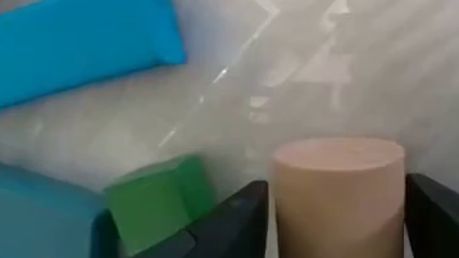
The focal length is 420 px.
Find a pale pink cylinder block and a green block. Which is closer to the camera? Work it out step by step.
Pale pink cylinder block: pixel (339, 209), depth ≈ 8.7 cm
Green block: pixel (159, 202), depth ≈ 11.0 cm
Compare the depths: 8.7 < 11.0
Closer: pale pink cylinder block
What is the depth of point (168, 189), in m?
0.11
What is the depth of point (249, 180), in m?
0.12
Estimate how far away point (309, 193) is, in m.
0.09
